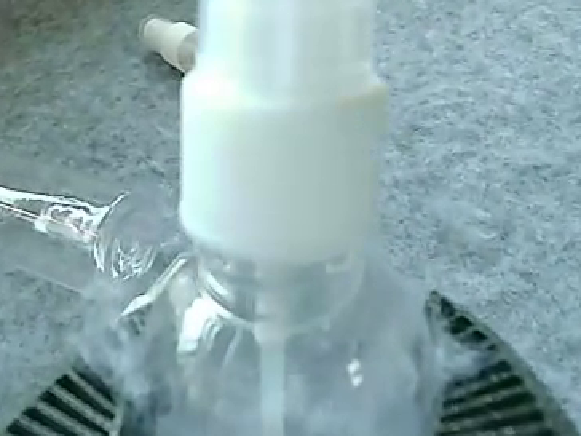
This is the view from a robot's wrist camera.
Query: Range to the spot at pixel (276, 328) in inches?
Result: around 4.0 inches
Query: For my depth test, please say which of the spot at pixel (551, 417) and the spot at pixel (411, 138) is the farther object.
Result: the spot at pixel (411, 138)
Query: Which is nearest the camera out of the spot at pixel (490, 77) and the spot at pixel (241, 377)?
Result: the spot at pixel (241, 377)
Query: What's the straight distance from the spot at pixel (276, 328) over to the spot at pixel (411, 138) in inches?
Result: around 8.7 inches
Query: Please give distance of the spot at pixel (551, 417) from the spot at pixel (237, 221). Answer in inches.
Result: around 1.9 inches
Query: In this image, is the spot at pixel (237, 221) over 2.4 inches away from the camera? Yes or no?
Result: yes
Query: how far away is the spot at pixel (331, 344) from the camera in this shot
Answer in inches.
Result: around 4.1 inches
